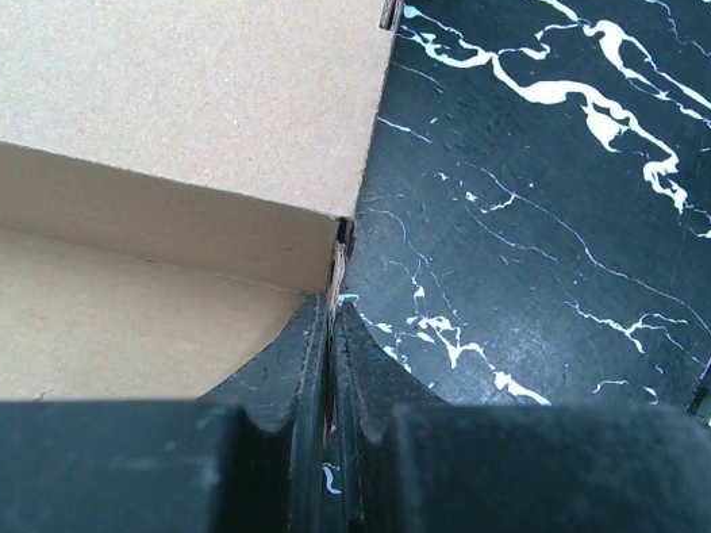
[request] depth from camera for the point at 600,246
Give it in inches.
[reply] 8 inches
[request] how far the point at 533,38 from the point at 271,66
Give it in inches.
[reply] 6 inches
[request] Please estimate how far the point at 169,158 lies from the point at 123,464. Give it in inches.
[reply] 4 inches
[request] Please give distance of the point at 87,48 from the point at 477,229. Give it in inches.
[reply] 6 inches
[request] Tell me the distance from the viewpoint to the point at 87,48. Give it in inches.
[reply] 5 inches
